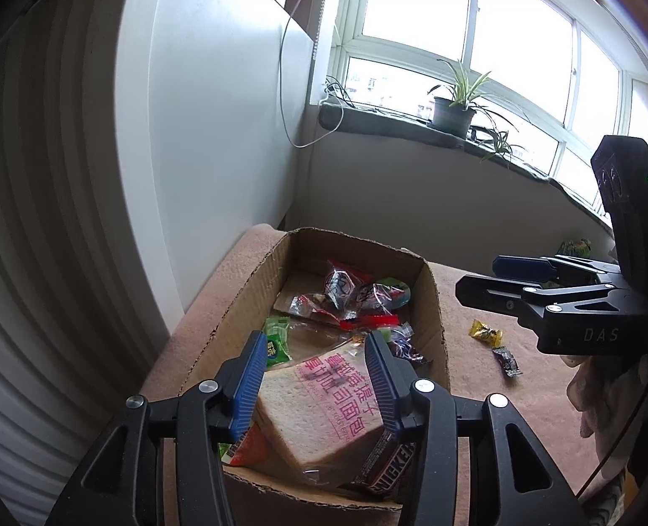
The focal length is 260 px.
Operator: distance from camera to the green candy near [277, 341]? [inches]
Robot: approximately 8.8 in
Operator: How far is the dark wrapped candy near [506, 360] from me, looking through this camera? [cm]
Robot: approximately 24.3 cm
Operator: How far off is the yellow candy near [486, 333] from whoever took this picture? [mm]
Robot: approximately 279 mm
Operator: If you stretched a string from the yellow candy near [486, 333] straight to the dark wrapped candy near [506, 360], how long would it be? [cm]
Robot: approximately 4.7 cm
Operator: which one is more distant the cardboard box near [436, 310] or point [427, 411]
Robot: the cardboard box near [436, 310]
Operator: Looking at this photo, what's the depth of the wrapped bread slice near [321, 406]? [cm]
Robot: approximately 15.4 cm
